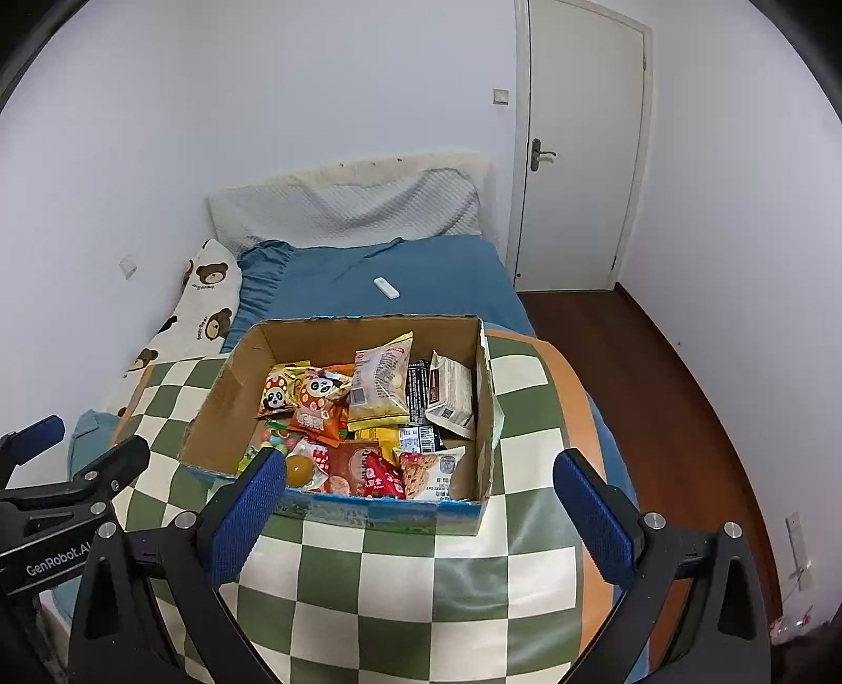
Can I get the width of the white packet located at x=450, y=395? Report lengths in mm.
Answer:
I'd estimate 56 mm.
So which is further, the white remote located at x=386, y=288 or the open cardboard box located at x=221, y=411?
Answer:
the white remote
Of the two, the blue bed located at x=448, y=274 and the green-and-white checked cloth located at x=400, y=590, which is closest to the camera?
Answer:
the green-and-white checked cloth
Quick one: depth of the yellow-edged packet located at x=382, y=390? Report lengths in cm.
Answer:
It's roughly 37.8 cm from the lens.
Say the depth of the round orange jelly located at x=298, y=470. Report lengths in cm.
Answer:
That's 35.9 cm.
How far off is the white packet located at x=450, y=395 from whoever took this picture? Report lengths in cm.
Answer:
40.0 cm or so.
